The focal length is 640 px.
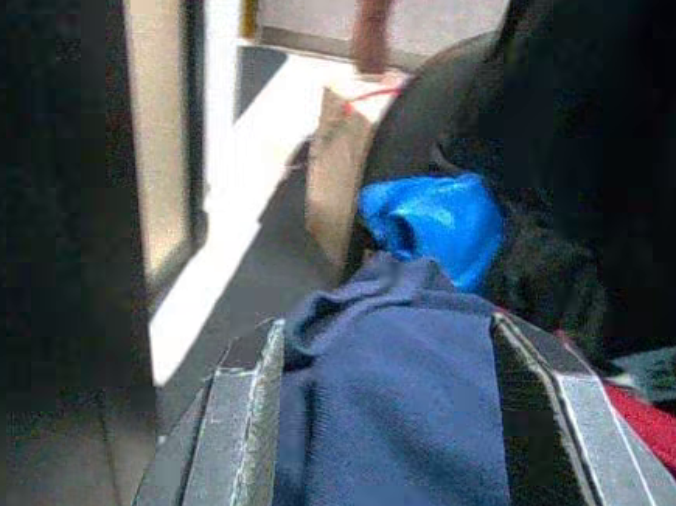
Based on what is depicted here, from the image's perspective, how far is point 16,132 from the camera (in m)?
0.281

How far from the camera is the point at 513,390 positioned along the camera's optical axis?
97 mm

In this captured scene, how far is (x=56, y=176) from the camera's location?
1.074 ft

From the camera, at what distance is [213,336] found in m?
1.043

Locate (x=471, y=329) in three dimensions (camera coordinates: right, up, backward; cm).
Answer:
(5.3, -3.1, -25.4)

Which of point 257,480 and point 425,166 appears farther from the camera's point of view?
point 425,166

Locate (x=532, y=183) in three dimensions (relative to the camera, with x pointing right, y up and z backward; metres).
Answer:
(0.102, 0.036, -0.337)

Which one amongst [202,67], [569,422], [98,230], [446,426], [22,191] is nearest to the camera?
[569,422]

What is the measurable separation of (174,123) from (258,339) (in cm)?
97.3

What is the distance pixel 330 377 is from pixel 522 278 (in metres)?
0.139

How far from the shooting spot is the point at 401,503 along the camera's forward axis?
7.94 inches

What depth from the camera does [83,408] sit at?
427 millimetres

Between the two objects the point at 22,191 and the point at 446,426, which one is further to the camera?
the point at 22,191

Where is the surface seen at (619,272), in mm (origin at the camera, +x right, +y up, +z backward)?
(144, -10, -330)

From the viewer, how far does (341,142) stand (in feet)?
3.641

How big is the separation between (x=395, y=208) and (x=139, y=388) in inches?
12.97

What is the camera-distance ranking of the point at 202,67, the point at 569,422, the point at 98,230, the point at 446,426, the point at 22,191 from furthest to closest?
the point at 202,67 > the point at 98,230 > the point at 22,191 > the point at 446,426 > the point at 569,422

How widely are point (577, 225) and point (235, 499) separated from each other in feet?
0.994

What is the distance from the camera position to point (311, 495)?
202 millimetres

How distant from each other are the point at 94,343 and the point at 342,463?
27.6cm

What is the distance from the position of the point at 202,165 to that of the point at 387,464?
0.944 meters

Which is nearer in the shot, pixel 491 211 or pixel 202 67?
pixel 491 211

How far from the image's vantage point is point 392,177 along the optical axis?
1.601 feet
